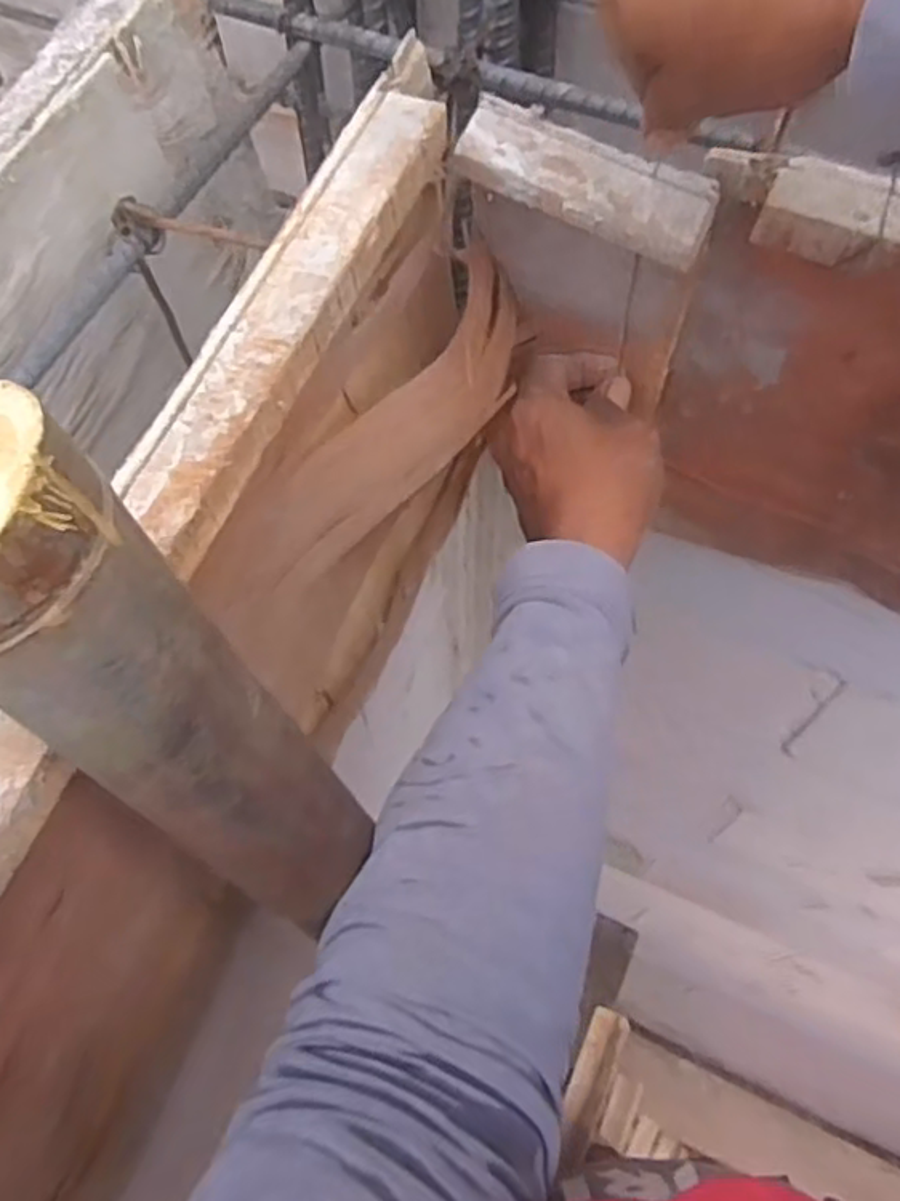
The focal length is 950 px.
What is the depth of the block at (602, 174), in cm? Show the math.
Opposite edges: (463, 133), (709, 231)
Real size ≈ 11.3 cm
Size in the image = √((709 − 463)² + (231 − 133)²) = 265 px
Distance from the camera = focal length × real size ÷ size in the image = 950 × 11.3 ÷ 265 = 40.5 cm
